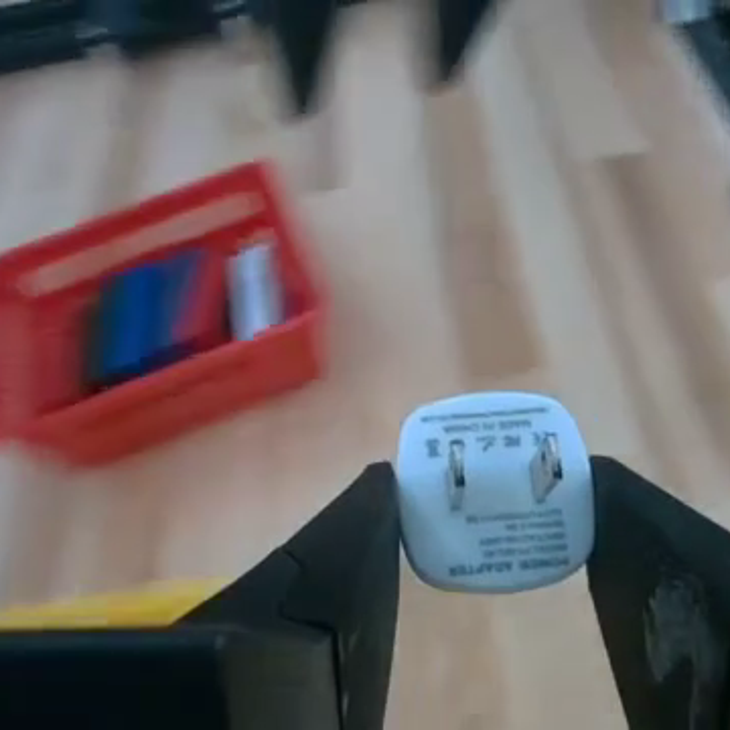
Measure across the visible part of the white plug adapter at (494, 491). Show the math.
Physical size ≈ 3.1 cm
Opposite edges: (484, 392), (506, 593)
Size in pixels = √((506 - 484)² + (593 - 392)²) = 202 px
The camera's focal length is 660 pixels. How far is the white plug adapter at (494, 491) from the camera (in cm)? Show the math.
Distance from the camera = focal length × physical size / size in pixels = 660 × 3.1 / 202 = 10.1 cm
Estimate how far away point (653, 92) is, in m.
0.41
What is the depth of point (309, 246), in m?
0.37
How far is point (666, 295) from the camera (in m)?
0.32
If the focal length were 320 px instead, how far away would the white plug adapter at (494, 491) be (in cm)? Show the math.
Distance from the camera = focal length × physical size / size in pixels = 320 × 3.1 / 202 = 4.9 cm
